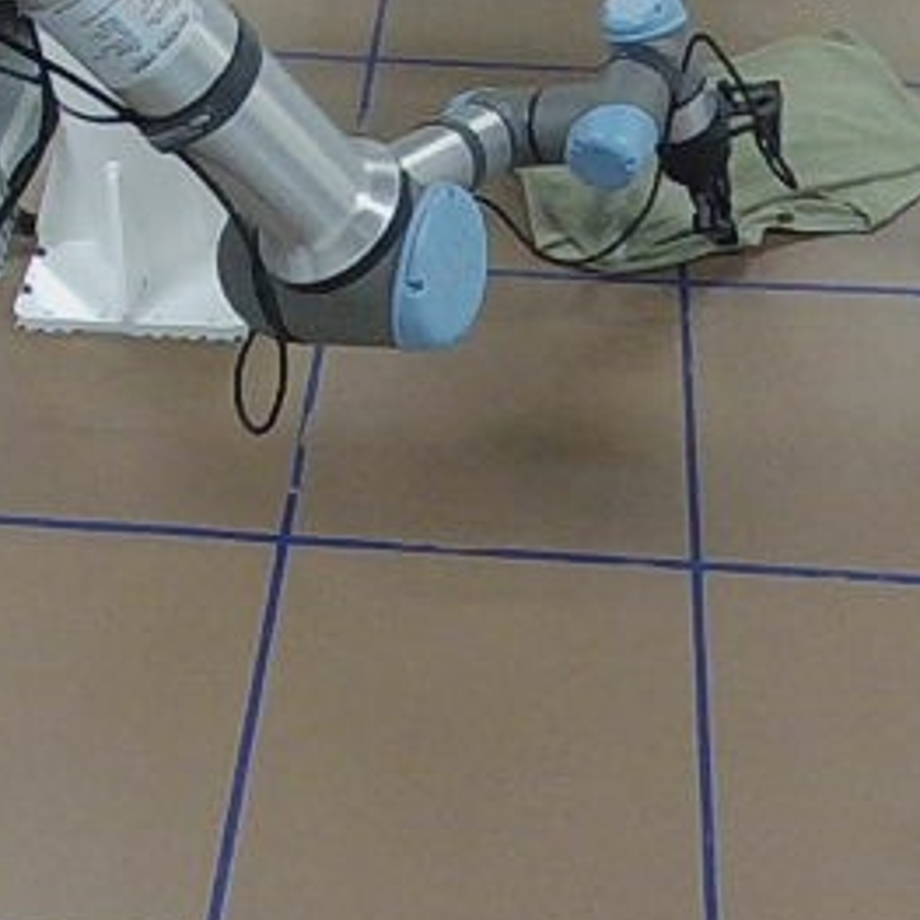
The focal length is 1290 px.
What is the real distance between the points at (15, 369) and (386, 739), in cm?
60.8
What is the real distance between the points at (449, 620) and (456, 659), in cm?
4.3
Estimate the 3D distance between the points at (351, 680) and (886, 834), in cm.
47.7
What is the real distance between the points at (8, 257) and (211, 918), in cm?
83.2
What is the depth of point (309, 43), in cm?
172.5
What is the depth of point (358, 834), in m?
1.078
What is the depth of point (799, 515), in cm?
126.6
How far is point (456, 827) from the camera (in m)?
1.083
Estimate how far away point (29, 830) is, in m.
1.080
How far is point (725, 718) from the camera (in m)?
1.144
